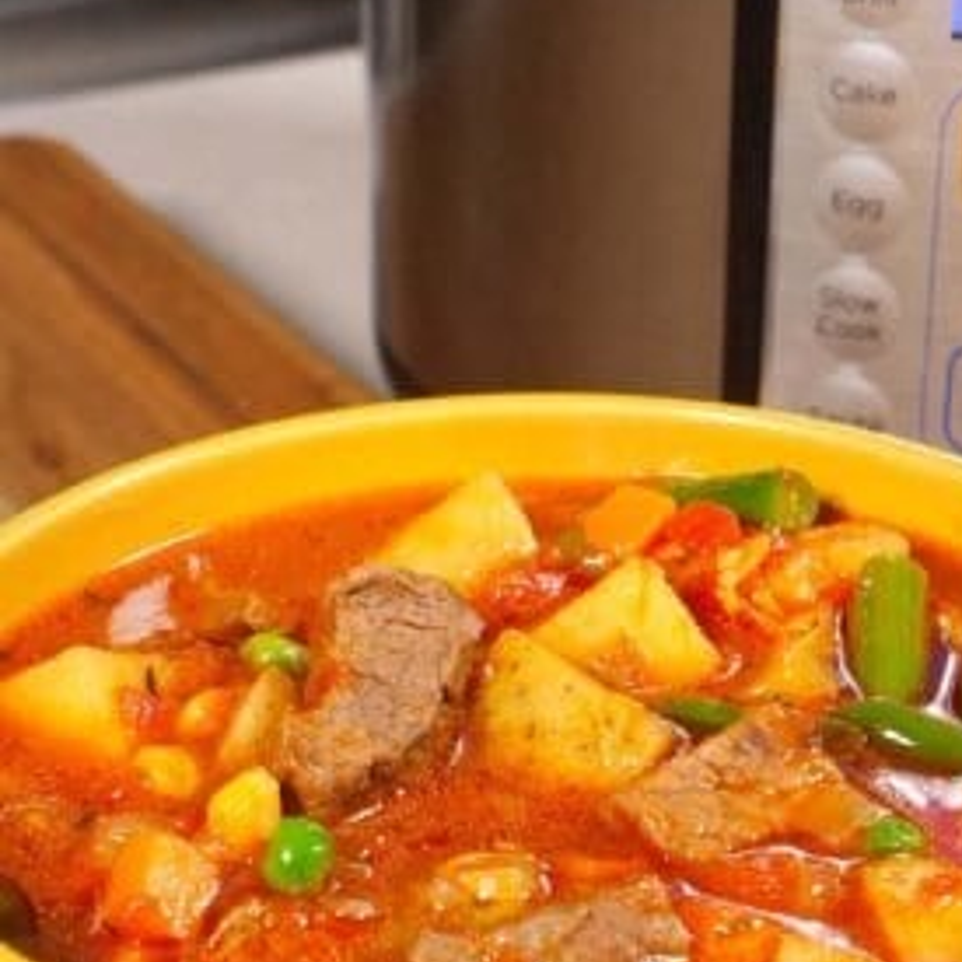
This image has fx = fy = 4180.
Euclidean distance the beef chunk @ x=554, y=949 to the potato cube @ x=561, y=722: 49 millimeters
